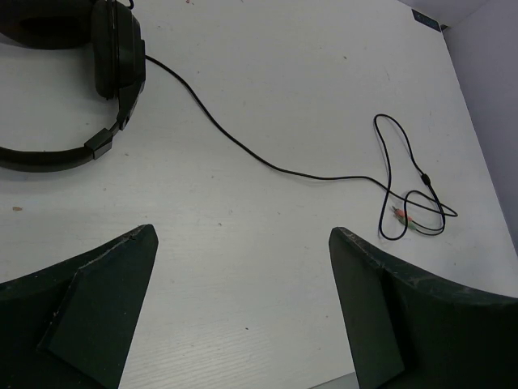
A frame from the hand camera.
### Which way should the wrist camera pan, right or left, to bring the headband at (x=48, y=154) to the middle of the image?
left

### Counting pixel columns from the left edge, does the headband at (x=48, y=154) come before the middle column?
yes

### To set a sponge in the same half of the image as the cup at (x=117, y=49), should the robot put it in the right or left half?
left

